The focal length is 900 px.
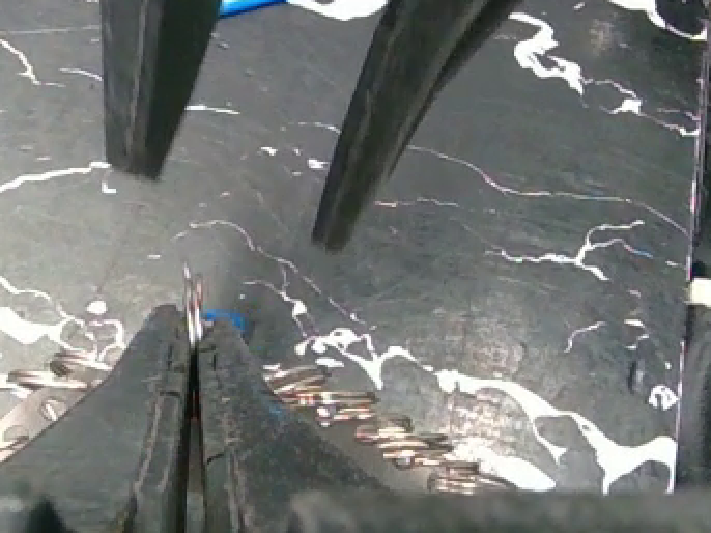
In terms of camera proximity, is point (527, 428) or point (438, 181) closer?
point (527, 428)

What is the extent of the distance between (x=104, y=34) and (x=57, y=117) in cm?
14.0

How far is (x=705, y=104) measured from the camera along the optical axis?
28.4 centimetres

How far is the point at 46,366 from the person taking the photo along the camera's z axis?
0.697ft

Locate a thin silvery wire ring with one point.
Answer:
(191, 297)

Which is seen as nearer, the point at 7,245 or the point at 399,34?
the point at 399,34

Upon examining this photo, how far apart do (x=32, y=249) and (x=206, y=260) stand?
46 millimetres

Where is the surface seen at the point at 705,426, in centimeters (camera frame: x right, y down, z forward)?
(8.5, 3.9, 24.1)

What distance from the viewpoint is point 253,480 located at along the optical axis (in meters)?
0.078

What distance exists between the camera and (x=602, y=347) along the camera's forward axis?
0.241m

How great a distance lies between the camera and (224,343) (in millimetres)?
123

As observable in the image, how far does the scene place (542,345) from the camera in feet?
0.780

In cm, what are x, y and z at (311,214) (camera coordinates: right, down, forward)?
(-1.2, -1.4, 24.4)

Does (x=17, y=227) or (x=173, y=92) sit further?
(x=17, y=227)

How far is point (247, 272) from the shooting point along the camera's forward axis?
0.765ft

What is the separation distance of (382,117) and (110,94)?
39 millimetres

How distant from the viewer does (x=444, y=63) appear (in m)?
0.108

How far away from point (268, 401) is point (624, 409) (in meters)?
0.154
